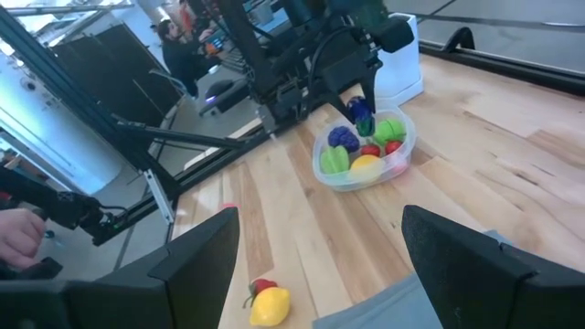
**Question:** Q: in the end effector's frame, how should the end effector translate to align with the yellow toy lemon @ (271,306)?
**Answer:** left by 2 inches; down by 9 inches

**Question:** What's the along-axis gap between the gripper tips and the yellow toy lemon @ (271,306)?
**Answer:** 7 inches

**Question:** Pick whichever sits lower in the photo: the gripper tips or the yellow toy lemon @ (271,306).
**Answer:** the yellow toy lemon @ (271,306)

